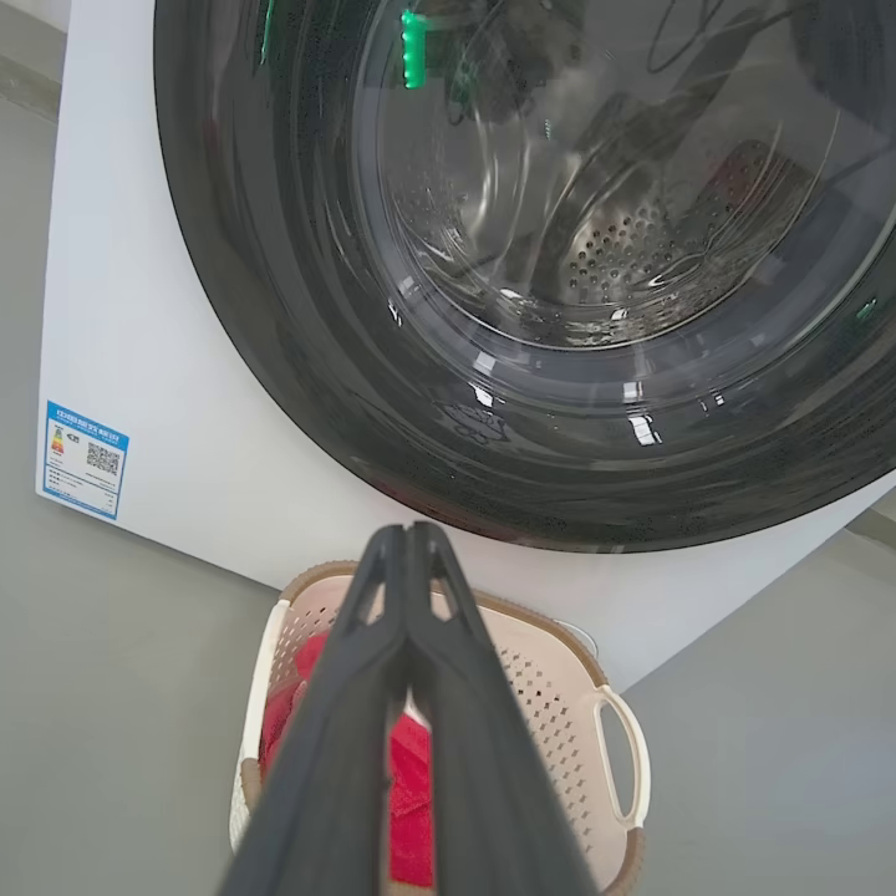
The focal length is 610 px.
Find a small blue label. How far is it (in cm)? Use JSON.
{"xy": [86, 446], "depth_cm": 47.6}
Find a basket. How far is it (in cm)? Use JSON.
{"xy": [551, 667], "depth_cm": 52.1}
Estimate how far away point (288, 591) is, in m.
0.419
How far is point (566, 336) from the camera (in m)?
0.395
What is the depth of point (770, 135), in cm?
30.8
